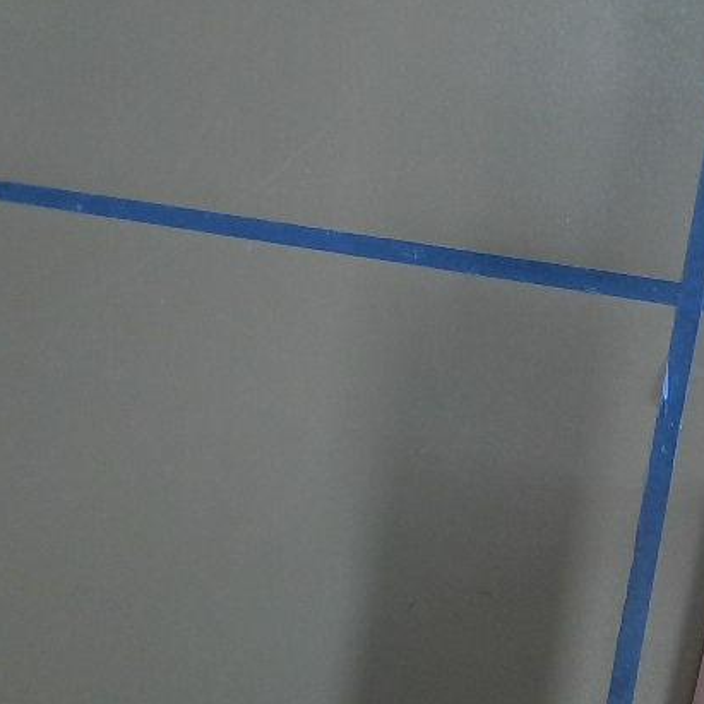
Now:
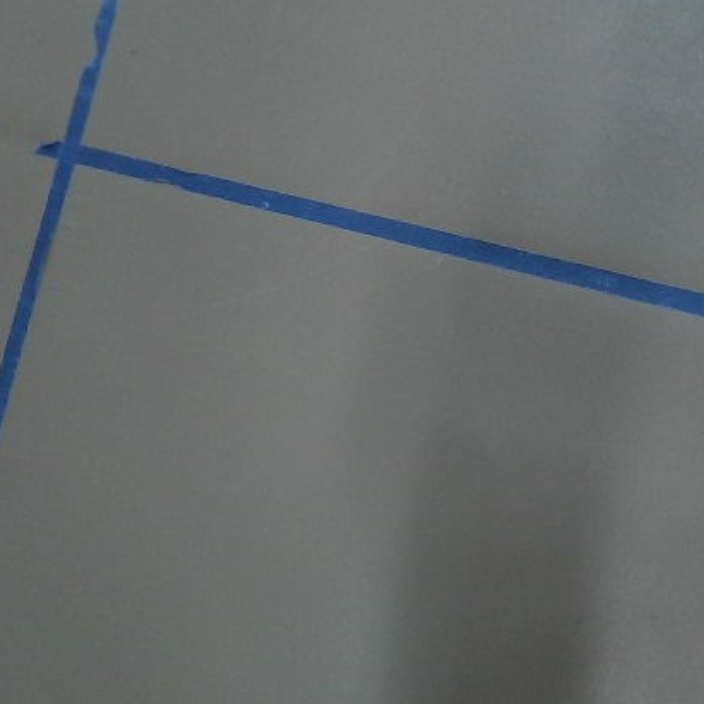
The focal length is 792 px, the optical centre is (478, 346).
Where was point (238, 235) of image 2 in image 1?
[53, 240]
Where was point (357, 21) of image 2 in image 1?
[155, 15]
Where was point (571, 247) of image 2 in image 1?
[377, 222]
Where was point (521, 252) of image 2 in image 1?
[328, 232]
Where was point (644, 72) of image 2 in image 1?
[436, 39]
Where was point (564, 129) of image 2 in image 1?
[362, 103]
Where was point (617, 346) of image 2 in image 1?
[429, 319]
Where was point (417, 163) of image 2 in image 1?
[221, 151]
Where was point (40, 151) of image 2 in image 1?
out of view
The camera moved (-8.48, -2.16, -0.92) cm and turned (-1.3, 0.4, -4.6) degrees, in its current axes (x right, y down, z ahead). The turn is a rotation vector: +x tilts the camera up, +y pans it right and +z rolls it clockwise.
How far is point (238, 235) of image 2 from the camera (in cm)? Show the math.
Same point in image 1: (53, 240)
Lens distortion: small
Without the rotation = (53, 240) rotated by (1.3, -0.4, 4.6) degrees = (55, 187)
Parallax in x = 55 - 238 = -183 px
Pixels from centre = 55 - 478 = -423 px
Depth = (focal length * move right - pixels from centre * move ahead) / parallax = (792 * (-8.48) - (-423) * (-0.92)) / (-183) = (-6716.16 - 389.16) / (-183) = -7105.32 / (-183) = 38.8 cm
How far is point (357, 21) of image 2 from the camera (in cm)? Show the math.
Same point in image 1: (155, 15)
Lens distortion: small
Without the rotation = (155, 15) rotated by (1.3, -0.4, 4.6) degrees = (174, -33)
Parallax in x = 174 - 357 = -183 px
Pixels from centre = 174 - 478 = -304 px
Depth = (focal length * move right - pixels from centre * move ahead) / parallax = (792 * (-8.48) - (-304) * (-0.92)) / (-183) = (-6716.16 - 279.68) / (-183) = -6995.84 / (-183) = 38.2 cm
